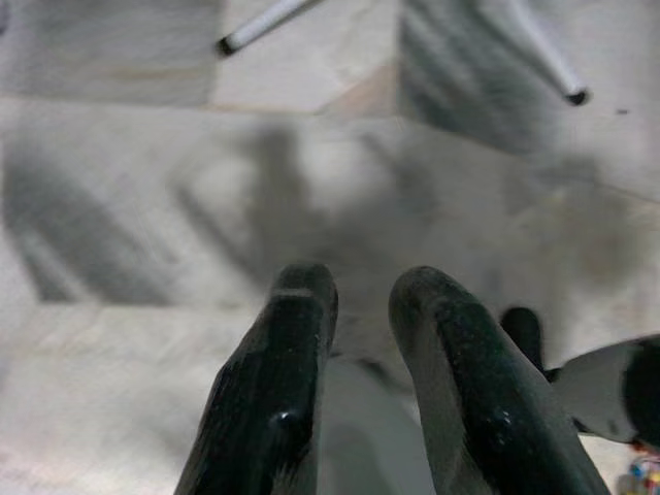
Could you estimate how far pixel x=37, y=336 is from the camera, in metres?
about 0.607 m
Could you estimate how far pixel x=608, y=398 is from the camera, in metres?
about 0.337 m
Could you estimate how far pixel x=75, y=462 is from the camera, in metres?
about 0.594 m
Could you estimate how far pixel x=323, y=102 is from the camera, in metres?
about 0.672 m
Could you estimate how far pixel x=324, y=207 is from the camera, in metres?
about 0.658 m
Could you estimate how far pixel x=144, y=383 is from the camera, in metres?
about 0.611 m
